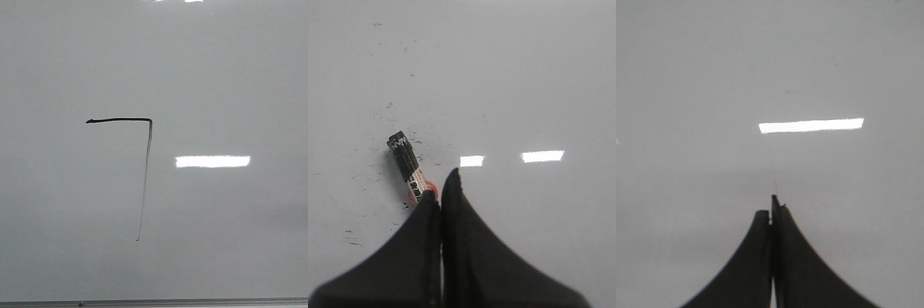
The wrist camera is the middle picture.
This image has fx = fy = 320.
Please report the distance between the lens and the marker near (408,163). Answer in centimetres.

approx. 30 centimetres

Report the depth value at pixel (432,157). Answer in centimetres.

approx. 33 centimetres

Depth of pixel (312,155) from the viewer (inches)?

approx. 13 inches

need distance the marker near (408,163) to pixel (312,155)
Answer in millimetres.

approx. 106 millimetres

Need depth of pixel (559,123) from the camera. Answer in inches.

approx. 14 inches

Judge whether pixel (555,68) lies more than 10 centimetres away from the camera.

yes

